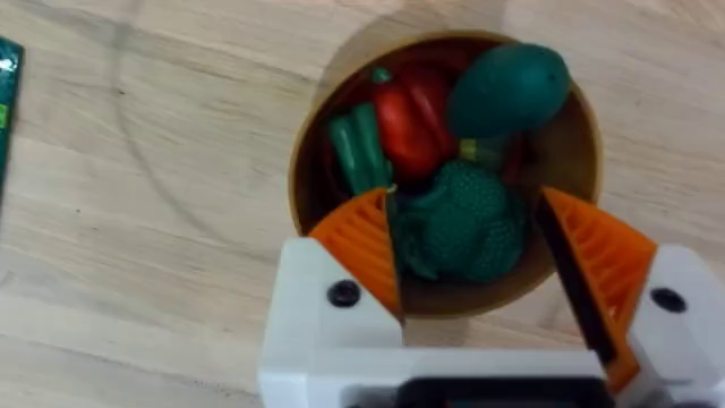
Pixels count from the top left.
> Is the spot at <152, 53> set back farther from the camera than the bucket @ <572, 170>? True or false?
True
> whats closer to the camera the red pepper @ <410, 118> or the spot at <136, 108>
The red pepper @ <410, 118>
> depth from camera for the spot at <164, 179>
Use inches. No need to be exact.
11 in
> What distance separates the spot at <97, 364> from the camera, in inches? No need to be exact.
13 in
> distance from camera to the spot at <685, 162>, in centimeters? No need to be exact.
27 cm
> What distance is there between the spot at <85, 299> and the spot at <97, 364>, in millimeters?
60 mm
